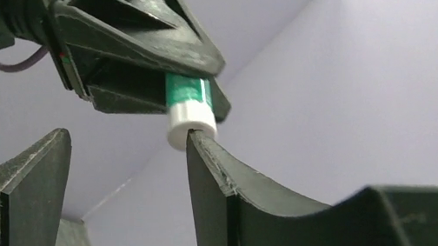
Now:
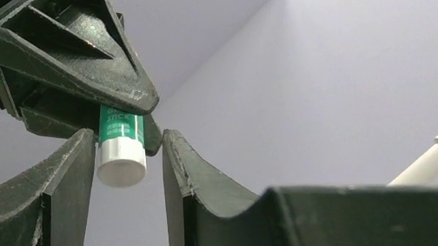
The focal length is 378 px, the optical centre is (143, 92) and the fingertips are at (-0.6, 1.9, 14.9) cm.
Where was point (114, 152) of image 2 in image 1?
[183, 115]
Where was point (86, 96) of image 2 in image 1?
[151, 65]
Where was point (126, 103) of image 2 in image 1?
[192, 67]
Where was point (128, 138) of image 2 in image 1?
[196, 101]
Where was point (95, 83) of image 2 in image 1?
[159, 51]
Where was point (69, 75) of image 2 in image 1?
[134, 44]
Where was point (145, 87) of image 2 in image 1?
[210, 52]
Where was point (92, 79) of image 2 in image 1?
[156, 48]
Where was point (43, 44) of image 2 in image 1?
[107, 20]
